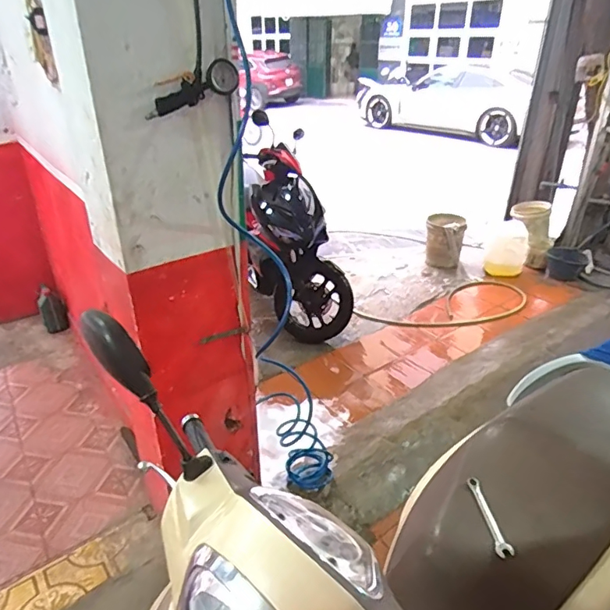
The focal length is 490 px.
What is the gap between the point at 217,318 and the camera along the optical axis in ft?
4.710

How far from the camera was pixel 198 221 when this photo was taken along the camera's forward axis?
4.128ft

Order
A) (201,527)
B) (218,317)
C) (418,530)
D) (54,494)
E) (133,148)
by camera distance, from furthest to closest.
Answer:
(54,494), (218,317), (133,148), (418,530), (201,527)

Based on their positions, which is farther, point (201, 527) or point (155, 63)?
point (155, 63)

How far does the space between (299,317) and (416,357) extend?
0.727m

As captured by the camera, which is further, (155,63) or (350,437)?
(350,437)

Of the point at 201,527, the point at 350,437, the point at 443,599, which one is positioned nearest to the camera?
the point at 201,527

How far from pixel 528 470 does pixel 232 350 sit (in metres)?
0.858

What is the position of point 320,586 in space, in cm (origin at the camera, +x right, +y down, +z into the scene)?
(1.7, 30.7, 53.6)

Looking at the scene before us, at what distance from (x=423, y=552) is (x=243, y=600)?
47.5cm

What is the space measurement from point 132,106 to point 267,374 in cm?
177.6

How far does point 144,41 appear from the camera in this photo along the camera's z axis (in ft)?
3.363

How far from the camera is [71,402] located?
2393mm

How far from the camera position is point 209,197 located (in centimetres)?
125.1

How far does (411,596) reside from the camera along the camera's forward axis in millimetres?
889

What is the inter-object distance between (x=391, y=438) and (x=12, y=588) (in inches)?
57.31

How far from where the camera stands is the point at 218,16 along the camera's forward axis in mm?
1100

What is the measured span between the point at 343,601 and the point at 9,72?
8.583 ft

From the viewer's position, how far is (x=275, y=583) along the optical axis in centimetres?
56.6

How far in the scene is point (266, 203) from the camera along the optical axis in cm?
278.9

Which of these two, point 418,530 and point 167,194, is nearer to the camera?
point 418,530

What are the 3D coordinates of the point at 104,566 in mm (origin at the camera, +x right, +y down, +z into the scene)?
(-669, 875, 1644)

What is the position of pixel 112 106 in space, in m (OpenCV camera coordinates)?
(-0.408, -0.421, 1.044)
